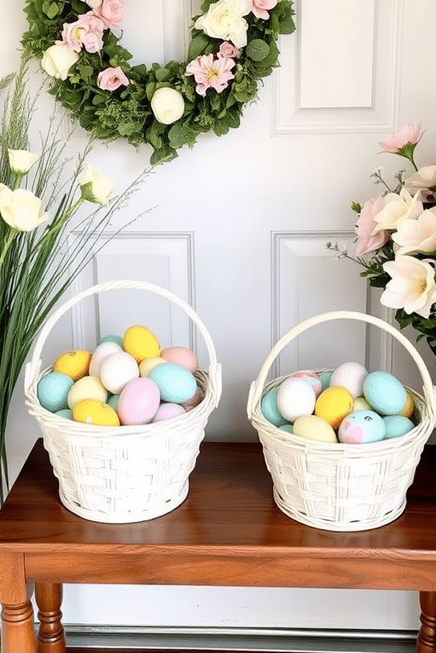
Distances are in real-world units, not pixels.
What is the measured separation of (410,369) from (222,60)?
78cm

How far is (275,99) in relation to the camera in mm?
2313

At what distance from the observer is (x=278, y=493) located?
2021 mm

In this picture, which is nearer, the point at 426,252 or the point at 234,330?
the point at 426,252

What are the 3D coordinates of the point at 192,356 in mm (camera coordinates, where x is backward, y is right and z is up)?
(-2107, -48, -56)

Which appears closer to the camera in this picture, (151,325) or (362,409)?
(362,409)

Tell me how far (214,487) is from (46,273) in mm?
627

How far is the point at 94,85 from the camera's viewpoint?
2.21 m

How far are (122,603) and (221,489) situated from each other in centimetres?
65

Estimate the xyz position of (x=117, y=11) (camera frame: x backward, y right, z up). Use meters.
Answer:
(-2.18, -0.19, 0.61)

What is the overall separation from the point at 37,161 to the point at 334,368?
0.77m

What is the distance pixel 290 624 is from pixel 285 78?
123 centimetres

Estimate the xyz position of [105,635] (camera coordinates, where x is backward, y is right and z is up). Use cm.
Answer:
(-265, -26, -72)

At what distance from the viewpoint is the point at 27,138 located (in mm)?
2364

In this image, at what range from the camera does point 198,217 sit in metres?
2.39

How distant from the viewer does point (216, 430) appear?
2494 mm

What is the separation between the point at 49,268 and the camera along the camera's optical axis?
95.4 inches

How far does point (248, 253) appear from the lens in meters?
2.40

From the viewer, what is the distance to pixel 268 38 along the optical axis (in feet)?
7.18

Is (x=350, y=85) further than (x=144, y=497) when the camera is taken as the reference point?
Yes

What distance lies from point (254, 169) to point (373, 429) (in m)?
0.71
